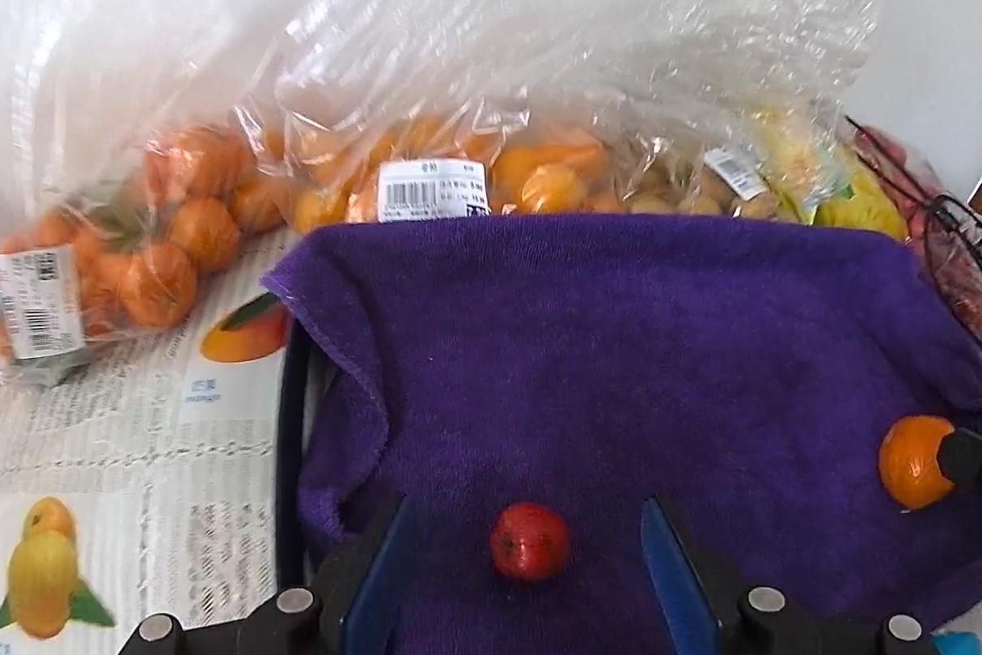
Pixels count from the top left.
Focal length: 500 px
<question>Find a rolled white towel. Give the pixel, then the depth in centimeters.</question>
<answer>This photo doesn't show any rolled white towel.</answer>
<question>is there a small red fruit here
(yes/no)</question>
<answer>Yes.</answer>
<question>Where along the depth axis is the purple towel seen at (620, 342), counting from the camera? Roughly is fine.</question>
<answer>Approximately 22 centimeters.</answer>
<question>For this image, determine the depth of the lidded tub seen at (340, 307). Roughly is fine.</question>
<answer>This photo doesn't show any lidded tub.</answer>
